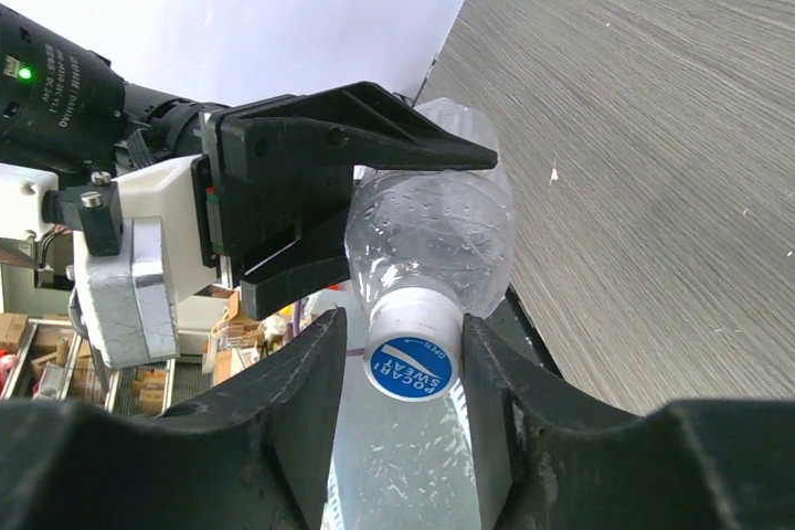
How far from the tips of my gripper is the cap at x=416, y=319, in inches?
0.5 in
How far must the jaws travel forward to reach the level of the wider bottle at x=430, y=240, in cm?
3.7 cm
